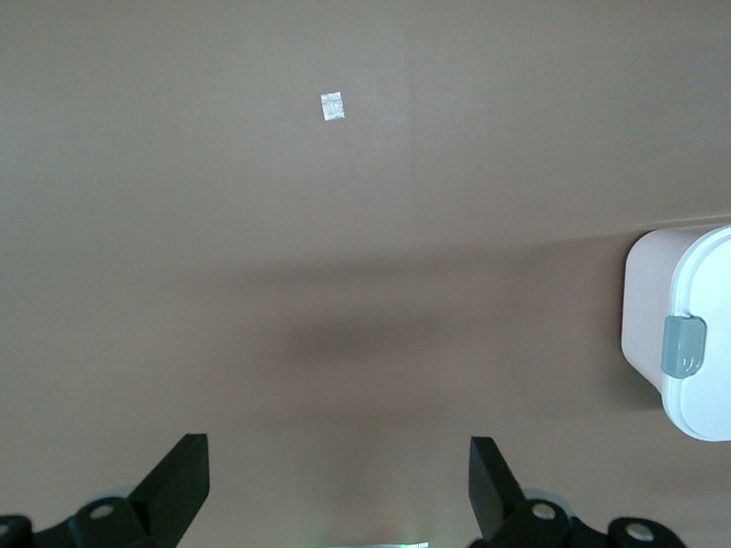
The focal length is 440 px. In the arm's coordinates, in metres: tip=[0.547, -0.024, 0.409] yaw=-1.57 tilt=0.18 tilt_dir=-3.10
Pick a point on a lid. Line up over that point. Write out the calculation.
Lid: at (697, 343)
Going straight down, the gripper lands at: (357, 243)
Gap right in the image ≈ 0.341 m
Gap up in the image ≈ -0.083 m
Image right, in the arm's axes = (cos(yaw), sin(yaw)) = (cos(-1.57), sin(-1.57)) = (0.001, -1.000)
Image up, in the arm's axes = (-sin(yaw), cos(yaw)) = (1.000, 0.001)
Move = gap right × image right + gap up × image up = 0.341 × (0.001, -1.000) + (-0.083) × (1.000, 0.001) = (-0.083, -0.341) m
Target = tip + move = (0.547, -0.024) + (-0.083, -0.341) = (0.464, -0.365) m
Length of the move = √((-0.083)² + (-0.341)²) = 0.351 m
Lined up already (within 0.02 m)? 0.351 ≥ 0.02, so no
